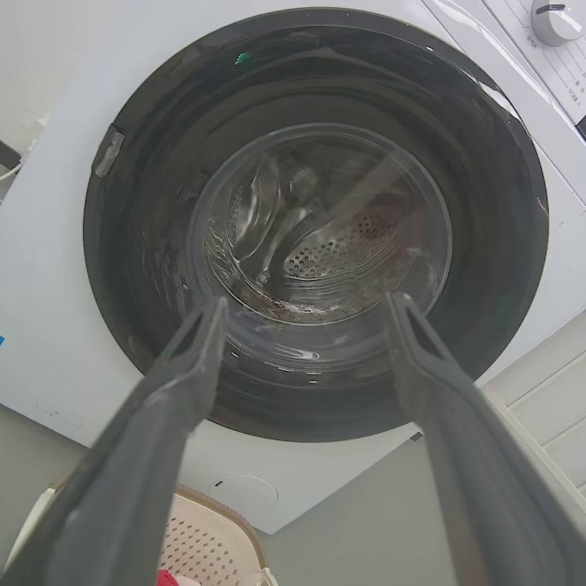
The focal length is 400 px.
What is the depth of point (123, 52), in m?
0.36
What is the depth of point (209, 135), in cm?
38.8
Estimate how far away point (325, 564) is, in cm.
78.2
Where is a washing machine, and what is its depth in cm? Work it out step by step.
Pixel: (305, 155)
Edges: (72, 81), (546, 337)
Size in the image = sqrt((546 - 72)**2 + (337 - 81)**2) = 539 px
Real size ~ 61.5 cm
Depth = focal length * real size / size in the image = 400 * 61.5 / 539 = 45.6 cm
